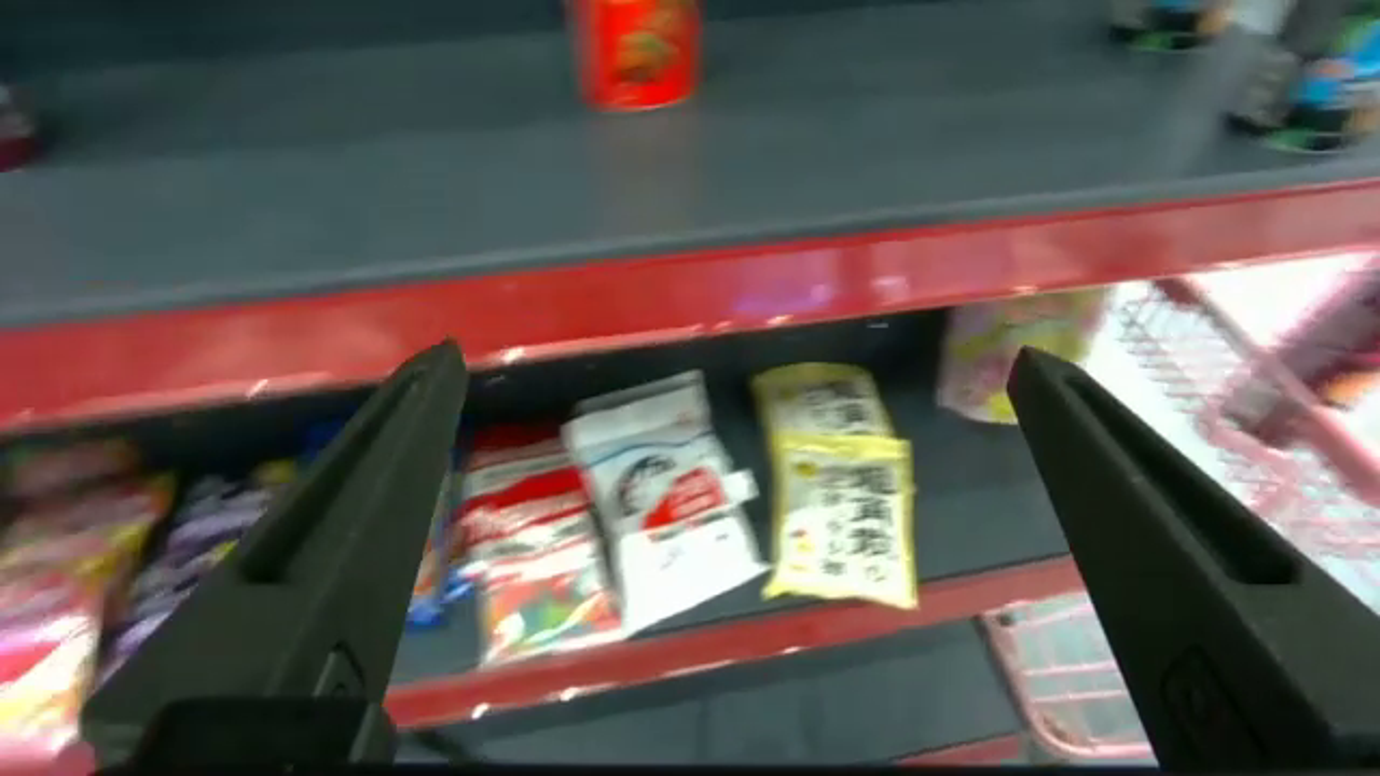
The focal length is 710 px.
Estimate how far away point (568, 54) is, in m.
0.492
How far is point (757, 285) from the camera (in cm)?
33.6
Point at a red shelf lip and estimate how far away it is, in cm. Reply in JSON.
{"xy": [145, 363], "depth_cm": 30.5}
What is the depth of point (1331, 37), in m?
0.360
